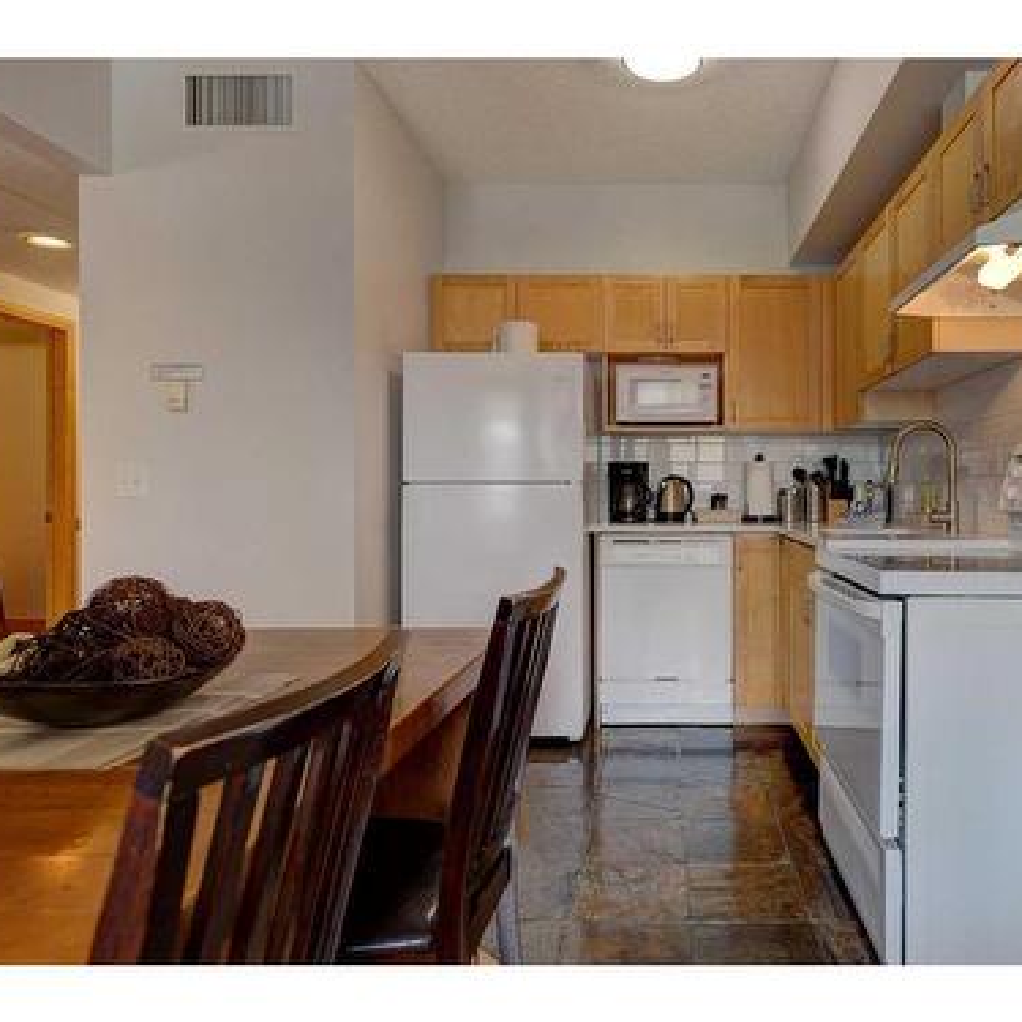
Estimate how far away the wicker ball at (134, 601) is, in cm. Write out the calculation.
Endpoints: (85, 605), (171, 605)
True size ≈ 11.5 cm
Size in pixels = 171 - 85 = 86 px
Focal length ≈ 870 px
Distance from the camera = focal length * true size / size in pixels = 870 * 11.5 / 86 = 116.3 cm
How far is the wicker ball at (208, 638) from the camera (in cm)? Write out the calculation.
Endpoints: (171, 632), (246, 632)
True size ≈ 10.3 cm
Size in pixels = 246 - 171 = 75 px
Distance from the camera = focal length * true size / size in pixels = 870 * 10.3 / 75 = 119.5 cm
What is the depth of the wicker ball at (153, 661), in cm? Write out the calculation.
Endpoints: (112, 660), (185, 656)
True size ≈ 9.3 cm
Size in pixels = sqrt((185 - 112)^2 + (660 - 656)^2) = 73 px
Distance from the camera = focal length * true size / size in pixels = 870 * 9.3 / 73 = 110.8 cm
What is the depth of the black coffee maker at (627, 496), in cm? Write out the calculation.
Endpoints: (629, 460), (629, 523)
True size ≈ 30.6 cm
Size in pixels = 523 - 460 = 63 px
Distance from the camera = focal length * true size / size in pixels = 870 * 30.6 / 63 = 422.6 cm
